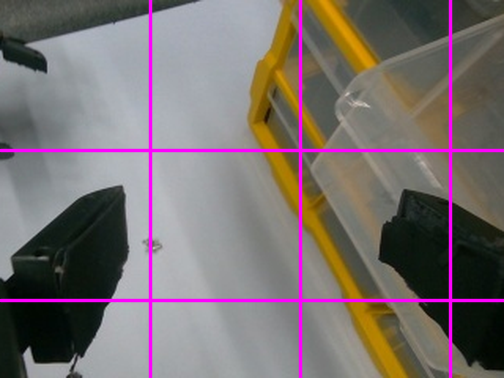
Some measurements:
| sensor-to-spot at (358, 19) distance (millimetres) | 231 |
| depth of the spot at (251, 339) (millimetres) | 357 |
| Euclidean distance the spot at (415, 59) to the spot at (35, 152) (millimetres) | 405 |
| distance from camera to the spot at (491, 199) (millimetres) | 181 |
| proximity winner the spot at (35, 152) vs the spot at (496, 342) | spot at (496, 342) |
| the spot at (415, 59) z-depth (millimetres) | 126 |
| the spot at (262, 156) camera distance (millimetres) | 432 |
